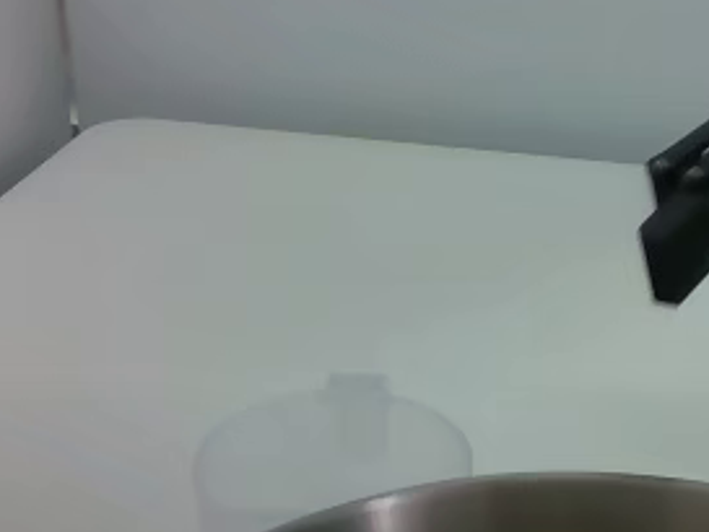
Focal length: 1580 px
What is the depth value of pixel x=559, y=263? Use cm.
Around 68 centimeters.
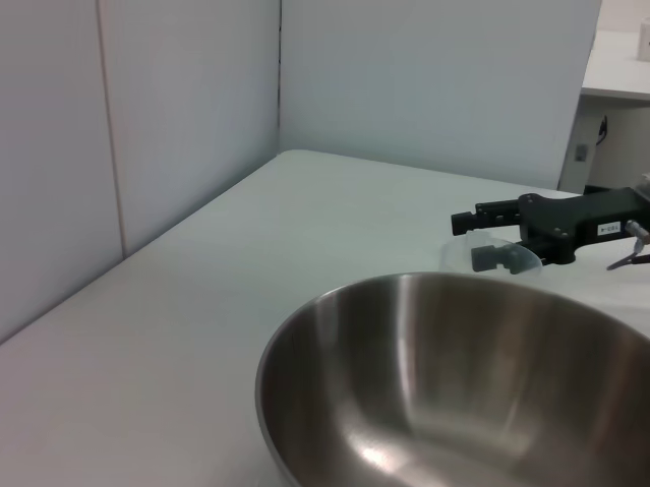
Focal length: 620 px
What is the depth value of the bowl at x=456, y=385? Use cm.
Around 40 centimeters.
